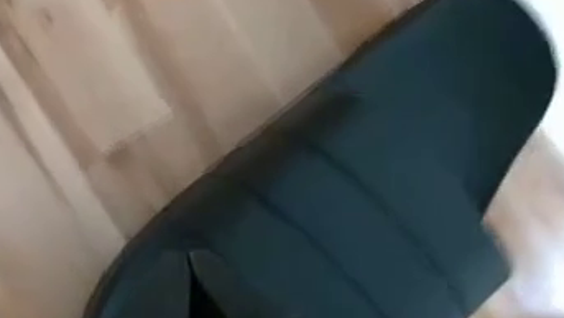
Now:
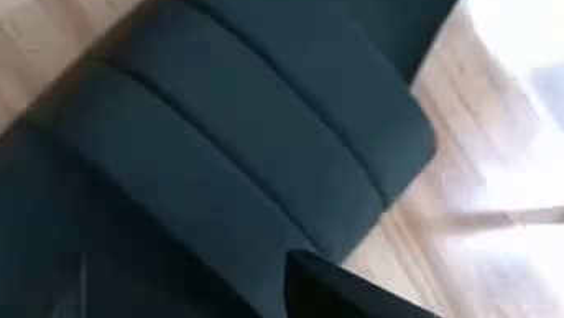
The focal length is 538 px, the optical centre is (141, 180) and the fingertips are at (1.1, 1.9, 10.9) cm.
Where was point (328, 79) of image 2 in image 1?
[421, 208]
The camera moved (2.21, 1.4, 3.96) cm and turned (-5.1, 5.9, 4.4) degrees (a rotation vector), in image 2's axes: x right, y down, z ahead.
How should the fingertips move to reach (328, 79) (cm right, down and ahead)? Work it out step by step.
In image 1: (421, 208)
Lens distortion: small
With the camera's turn undone = (421, 208) rotated by (5.1, -5.9, -4.4) degrees = (354, 141)
Disparity in y = 141 - 79 = 62 px
Pixels from centre = 141 - 180 = -39 px
Depth = (focal length * move down - pixels from centre * move ahead) / disparity = (538 * 1.4 - (-39) * 3.96) / 62 = (753.2 - (-154.44)) / 62 = 907.64 / 62 = 14.6 cm
Right of the camera = (x - centre x) * depth / focal length = (328 - 141) * 14.6 / 538 = 5.1 cm
Down from the camera = (y - centre y) * depth / focal length = (79 - 180) * 14.6 / 538 = -2.7 cm
From the fingertips = (right, down, depth) - fingertips = (5.1, -2.7, 14.6) - (1.1, 1.9, 10.9) = (4.0, -4.6, 3.7) cm
Between the fingers? no
